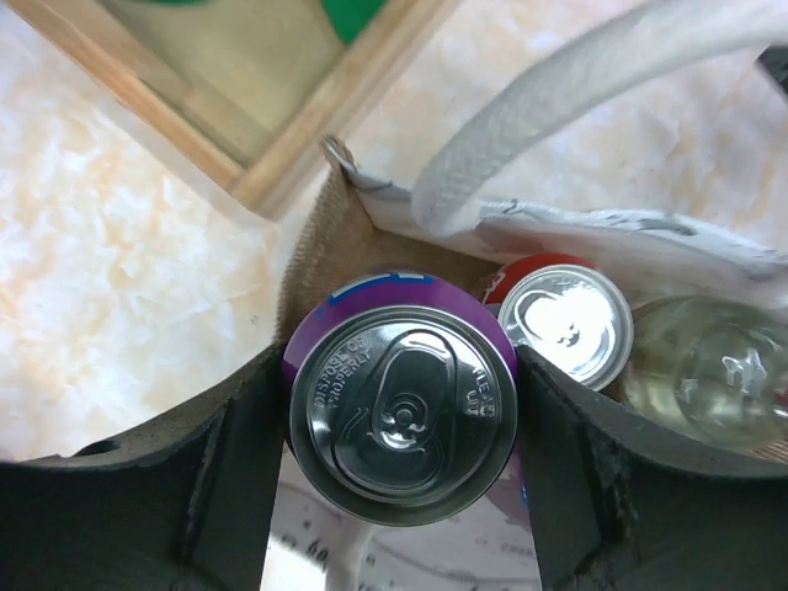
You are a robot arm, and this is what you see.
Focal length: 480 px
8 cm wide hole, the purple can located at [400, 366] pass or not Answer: Yep
